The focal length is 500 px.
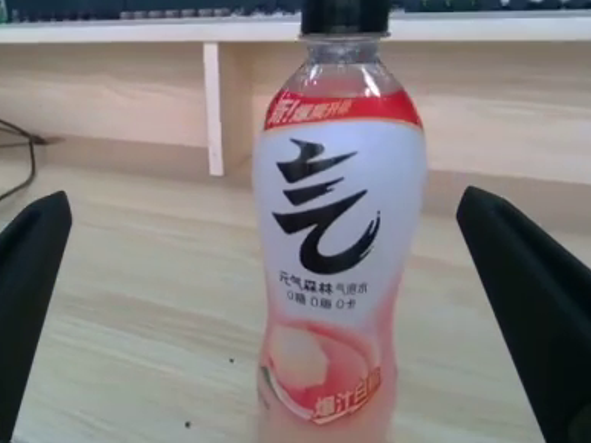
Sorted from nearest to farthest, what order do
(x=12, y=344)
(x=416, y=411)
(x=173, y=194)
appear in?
(x=12, y=344) < (x=416, y=411) < (x=173, y=194)

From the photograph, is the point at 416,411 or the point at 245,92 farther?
the point at 245,92

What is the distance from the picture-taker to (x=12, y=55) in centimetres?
73.2

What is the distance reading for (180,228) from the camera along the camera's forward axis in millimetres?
458

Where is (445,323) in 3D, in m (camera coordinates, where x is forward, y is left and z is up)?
(0.337, -0.095, -0.066)

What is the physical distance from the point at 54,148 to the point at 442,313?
23.29 inches

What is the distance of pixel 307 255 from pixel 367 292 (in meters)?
0.03

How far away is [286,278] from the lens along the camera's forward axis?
0.19 m

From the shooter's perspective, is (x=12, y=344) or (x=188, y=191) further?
(x=188, y=191)

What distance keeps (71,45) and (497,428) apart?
0.70 m

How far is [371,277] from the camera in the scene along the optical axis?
185 mm

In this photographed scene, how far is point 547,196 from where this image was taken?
1.680ft

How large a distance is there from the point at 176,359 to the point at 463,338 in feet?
0.58

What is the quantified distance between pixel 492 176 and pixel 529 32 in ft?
0.53

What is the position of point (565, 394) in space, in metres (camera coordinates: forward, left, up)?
(0.089, -0.044, -0.029)

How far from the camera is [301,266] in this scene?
18.3 cm

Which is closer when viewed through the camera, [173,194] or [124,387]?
[124,387]

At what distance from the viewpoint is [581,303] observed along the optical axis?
9.4cm

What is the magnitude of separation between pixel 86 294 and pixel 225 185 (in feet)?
0.75

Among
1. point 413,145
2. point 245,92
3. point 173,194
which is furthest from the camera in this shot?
point 245,92

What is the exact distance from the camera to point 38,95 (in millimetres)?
748

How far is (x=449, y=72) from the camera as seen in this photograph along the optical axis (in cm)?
53.1

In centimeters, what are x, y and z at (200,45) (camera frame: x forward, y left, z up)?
(62.1, 12.0, 22.2)
